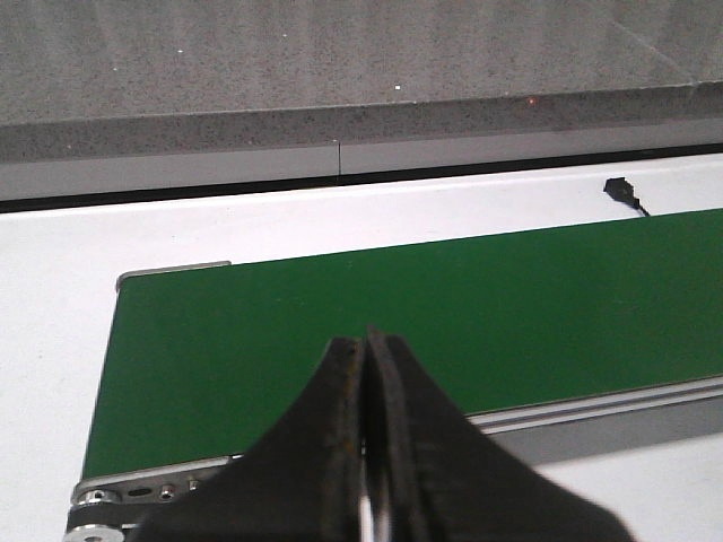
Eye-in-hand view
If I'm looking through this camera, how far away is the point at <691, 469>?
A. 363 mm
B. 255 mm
A
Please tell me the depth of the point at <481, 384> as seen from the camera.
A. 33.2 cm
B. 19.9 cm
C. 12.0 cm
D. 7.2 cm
A
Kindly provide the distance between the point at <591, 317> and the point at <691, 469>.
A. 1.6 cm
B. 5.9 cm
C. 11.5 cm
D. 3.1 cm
C
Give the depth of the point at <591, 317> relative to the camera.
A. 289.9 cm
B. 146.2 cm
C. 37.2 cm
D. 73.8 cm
C
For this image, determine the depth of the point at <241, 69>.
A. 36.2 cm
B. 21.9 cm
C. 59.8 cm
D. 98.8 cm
C
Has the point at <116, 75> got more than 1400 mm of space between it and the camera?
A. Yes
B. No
B
